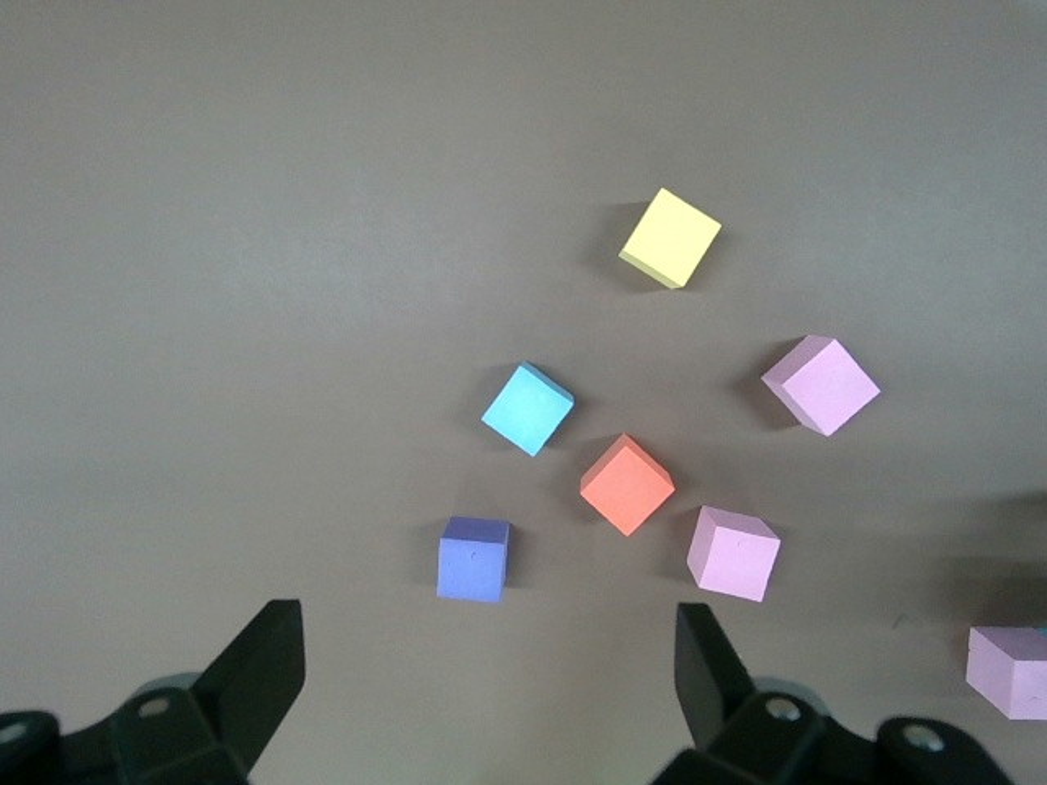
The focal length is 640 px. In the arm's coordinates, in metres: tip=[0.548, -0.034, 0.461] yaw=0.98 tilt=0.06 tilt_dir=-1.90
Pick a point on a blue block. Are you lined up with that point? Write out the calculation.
Blue block: pixel (532, 404)
Spot straight below the gripper: (544, 421)
Error right in the image: about -0.010 m
Error up in the image: about 0.015 m
Image right, in the arm's axes = (cos(yaw), sin(yaw)) = (cos(0.98), sin(0.98)) = (0.557, 0.830)
Image up, in the arm's axes = (-sin(yaw), cos(yaw)) = (-0.830, 0.557)
Move = error right * image right + error up * image up = -0.010 * (0.557, 0.830) + 0.015 * (-0.830, 0.557) = (-0.018, 0.000) m
Target = tip + move = (0.548, -0.034) + (-0.018, 0.000) = (0.530, -0.034) m
Distance to move = sqrt((-0.018)^2 + 0.000^2) = 0.018 m
Lined up (within 0.02 m)? 0.018 < 0.02, so yes
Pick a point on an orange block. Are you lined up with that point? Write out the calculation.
Orange block: pixel (627, 486)
Spot straight below the gripper: (544, 421)
Error right in the image: about 0.073 m
Error up in the image: about -0.061 m
Image right, in the arm's axes = (cos(yaw), sin(yaw)) = (cos(0.98), sin(0.98)) = (0.557, 0.830)
Image up, in the arm's axes = (-sin(yaw), cos(yaw)) = (-0.830, 0.557)
Move = error right * image right + error up * image up = 0.073 * (0.557, 0.830) + (-0.061) * (-0.830, 0.557) = (0.091, 0.027) m
Target = tip + move = (0.548, -0.034) + (0.091, 0.027) = (0.639, -0.007) m
Distance to move = sqrt(0.091^2 + 0.027^2) = 0.095 m
Lined up (within 0.02 m)? 0.095 >= 0.02, so no
